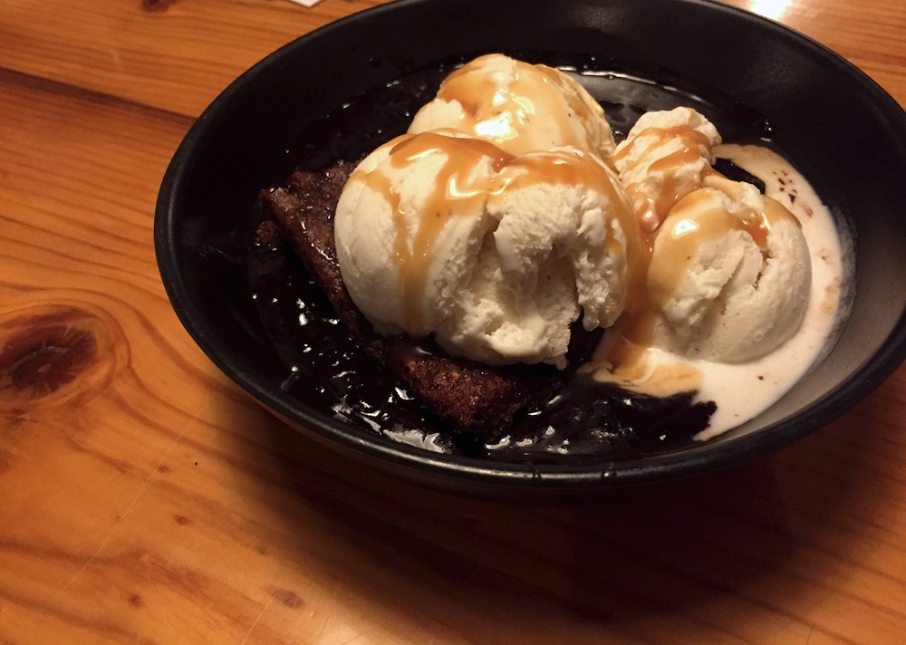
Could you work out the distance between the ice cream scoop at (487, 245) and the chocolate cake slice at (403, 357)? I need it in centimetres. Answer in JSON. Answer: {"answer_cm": 3.3}
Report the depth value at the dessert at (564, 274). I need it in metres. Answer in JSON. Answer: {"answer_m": 0.186}
